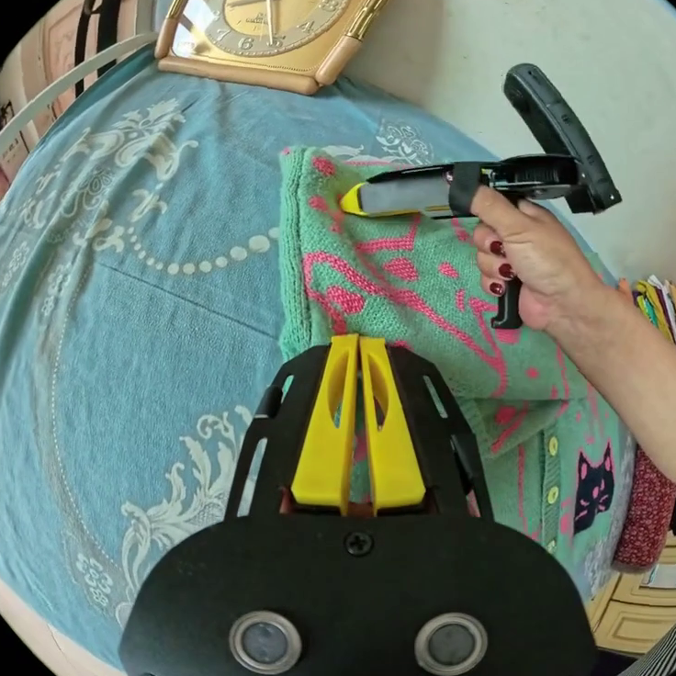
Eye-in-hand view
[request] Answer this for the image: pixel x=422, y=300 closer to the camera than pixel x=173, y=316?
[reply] No
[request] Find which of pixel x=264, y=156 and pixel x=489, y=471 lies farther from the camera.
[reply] Pixel x=264, y=156
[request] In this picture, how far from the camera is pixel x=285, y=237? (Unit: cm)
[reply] 26.6 cm
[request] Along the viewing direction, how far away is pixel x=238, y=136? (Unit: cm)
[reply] 34.2 cm
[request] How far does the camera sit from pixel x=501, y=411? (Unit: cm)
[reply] 29.9 cm
